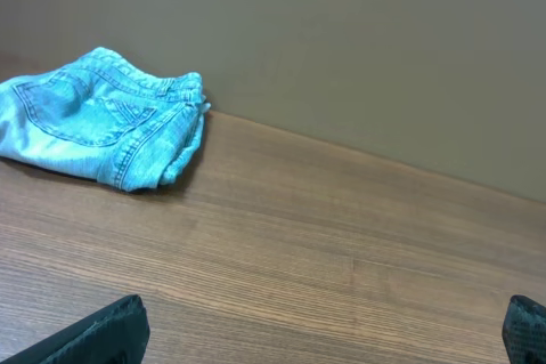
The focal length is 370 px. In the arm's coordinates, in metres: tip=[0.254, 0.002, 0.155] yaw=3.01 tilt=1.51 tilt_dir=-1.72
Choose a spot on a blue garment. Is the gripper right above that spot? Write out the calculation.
Blue garment: at (94, 120)
Where the gripper would land: below the picture
Offset right in the picture ≈ -0.238 m
Offset up in the picture ≈ 0.332 m
Picture right, in the arm's axes = (cos(yaw), sin(yaw)) = (cos(3.01), sin(3.01)) = (-0.991, 0.131)
Picture up, in the arm's axes = (-sin(yaw), cos(yaw)) = (-0.131, -0.991)
Move = offset right × picture right + offset up × picture up = -0.238 × (-0.991, 0.131) + 0.332 × (-0.131, -0.991) = (0.192, -0.360) m
New position = tip + move = (0.254, 0.002) + (0.192, -0.360) = (0.446, -0.358) m
Length of the move = √(0.192² + (-0.360)²) = 0.408 m
Lined up (within 0.02 m)? 0.408 ≥ 0.02, so no
